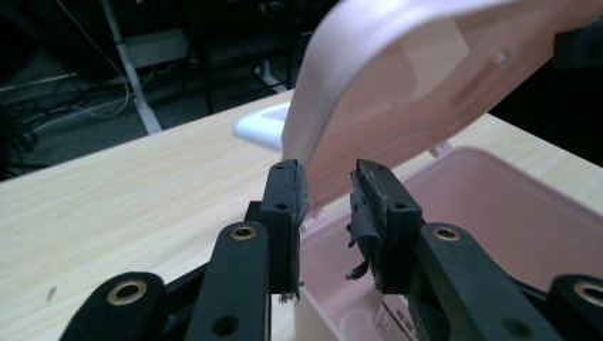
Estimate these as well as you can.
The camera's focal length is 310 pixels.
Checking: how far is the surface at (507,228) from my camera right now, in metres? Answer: About 0.283 m.
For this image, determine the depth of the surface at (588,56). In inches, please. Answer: About 7.7 in.
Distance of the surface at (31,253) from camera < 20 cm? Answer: No.
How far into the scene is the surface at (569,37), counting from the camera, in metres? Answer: About 0.193 m.
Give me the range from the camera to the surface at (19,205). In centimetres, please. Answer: About 38.9 cm.
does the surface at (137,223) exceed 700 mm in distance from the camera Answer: No.
